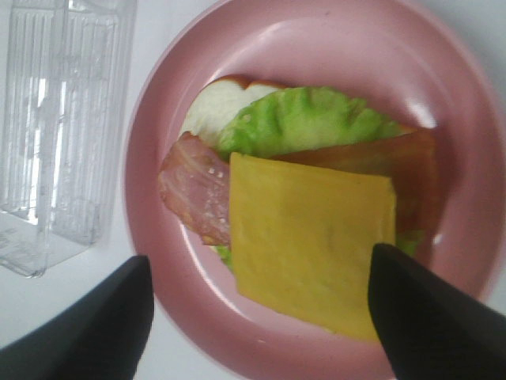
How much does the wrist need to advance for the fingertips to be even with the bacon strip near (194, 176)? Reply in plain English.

10.4 centimetres more.

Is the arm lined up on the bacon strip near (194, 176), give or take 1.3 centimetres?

No.

